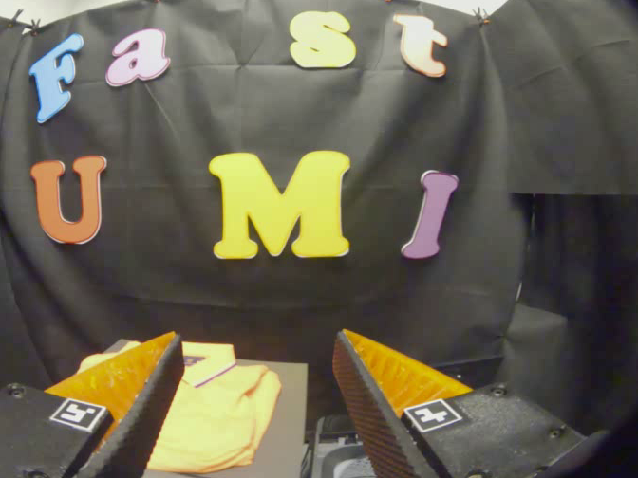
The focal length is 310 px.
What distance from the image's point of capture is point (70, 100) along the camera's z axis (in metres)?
0.637

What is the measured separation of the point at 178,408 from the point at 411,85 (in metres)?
0.997

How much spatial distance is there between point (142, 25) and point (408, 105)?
2.975ft

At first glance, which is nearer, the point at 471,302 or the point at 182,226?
the point at 182,226

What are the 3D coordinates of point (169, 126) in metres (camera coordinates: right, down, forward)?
(-0.400, -0.353, 0.710)

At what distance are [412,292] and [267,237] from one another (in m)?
0.486

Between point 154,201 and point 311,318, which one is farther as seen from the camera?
point 311,318

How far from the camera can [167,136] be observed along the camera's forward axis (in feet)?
2.343

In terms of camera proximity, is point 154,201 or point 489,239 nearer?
point 154,201

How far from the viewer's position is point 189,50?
0.673m

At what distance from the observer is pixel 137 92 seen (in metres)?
0.676

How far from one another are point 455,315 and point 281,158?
780 millimetres

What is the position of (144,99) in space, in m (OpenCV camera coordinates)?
(-0.486, -0.462, 0.684)

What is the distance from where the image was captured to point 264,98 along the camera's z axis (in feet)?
2.390

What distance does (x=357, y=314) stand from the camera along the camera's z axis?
2.948ft

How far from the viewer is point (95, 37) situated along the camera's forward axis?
23.49 inches

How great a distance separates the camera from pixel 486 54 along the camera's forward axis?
73.4 centimetres
